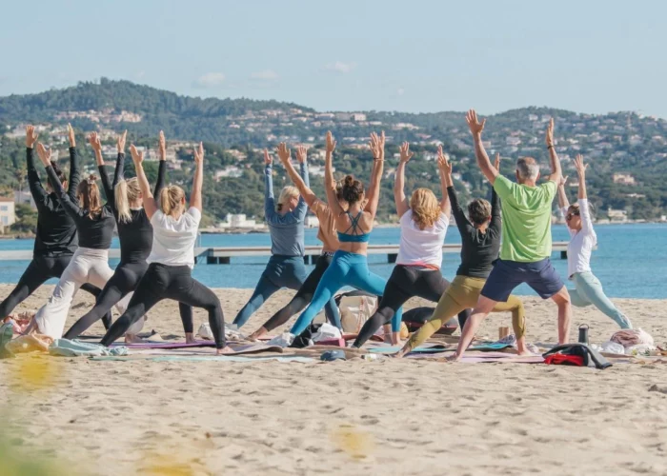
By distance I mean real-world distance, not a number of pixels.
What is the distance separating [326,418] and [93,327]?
13.0 metres

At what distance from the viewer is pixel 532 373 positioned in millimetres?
14043

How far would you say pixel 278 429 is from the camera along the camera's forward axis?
10.2m

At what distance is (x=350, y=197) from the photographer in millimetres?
15987

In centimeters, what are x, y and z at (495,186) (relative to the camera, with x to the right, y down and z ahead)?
(121, -39, 1434)

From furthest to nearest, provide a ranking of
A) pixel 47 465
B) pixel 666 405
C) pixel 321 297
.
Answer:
1. pixel 321 297
2. pixel 666 405
3. pixel 47 465

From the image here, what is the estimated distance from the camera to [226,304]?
3222cm

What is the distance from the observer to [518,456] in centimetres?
919

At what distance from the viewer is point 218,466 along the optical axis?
8589mm

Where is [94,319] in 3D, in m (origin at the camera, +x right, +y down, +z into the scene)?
(-2.02, 0.69, 16.15)

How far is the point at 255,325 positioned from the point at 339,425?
48.6 ft

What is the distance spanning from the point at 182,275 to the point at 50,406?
13.6 feet

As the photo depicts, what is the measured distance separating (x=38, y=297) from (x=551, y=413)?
80.3ft

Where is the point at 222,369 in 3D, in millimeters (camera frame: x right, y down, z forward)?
(-835, 993, 14372)

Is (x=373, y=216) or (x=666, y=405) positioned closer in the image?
(x=666, y=405)

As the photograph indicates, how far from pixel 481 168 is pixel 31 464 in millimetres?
10845

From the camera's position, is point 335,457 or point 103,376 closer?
point 335,457

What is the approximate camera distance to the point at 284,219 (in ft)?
60.7

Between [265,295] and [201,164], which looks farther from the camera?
[265,295]

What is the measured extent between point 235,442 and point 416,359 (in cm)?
611

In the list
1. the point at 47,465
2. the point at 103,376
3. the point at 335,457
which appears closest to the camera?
the point at 47,465

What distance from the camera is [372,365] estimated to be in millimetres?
14810

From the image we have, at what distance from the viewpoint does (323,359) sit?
609 inches
